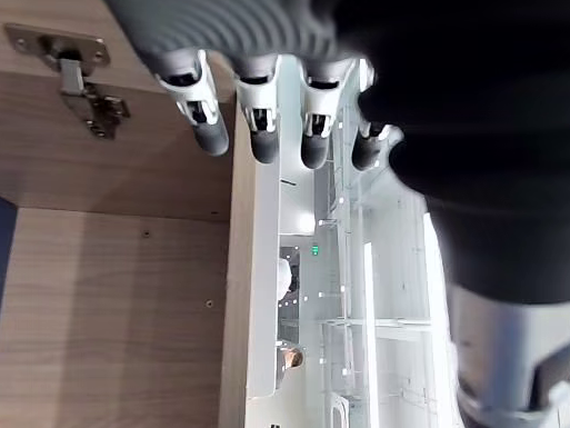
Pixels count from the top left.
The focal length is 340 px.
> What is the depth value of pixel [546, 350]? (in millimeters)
Around 72 mm
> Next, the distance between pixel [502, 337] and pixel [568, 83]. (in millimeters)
Around 56 mm
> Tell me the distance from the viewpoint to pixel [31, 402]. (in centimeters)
Around 46.8 cm
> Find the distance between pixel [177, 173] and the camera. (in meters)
Around 0.379 m
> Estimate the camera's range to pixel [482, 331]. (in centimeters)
Around 7.6 cm
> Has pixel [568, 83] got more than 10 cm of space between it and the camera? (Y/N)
N
